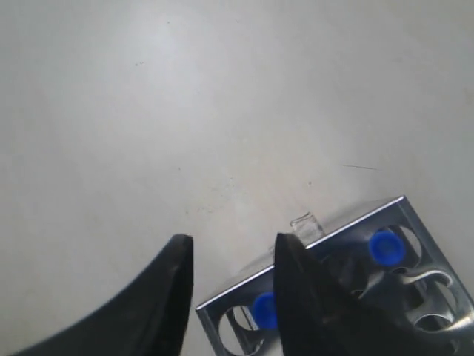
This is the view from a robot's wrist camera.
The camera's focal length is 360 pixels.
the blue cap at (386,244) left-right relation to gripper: Right.
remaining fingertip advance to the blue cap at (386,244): 0.4 in.
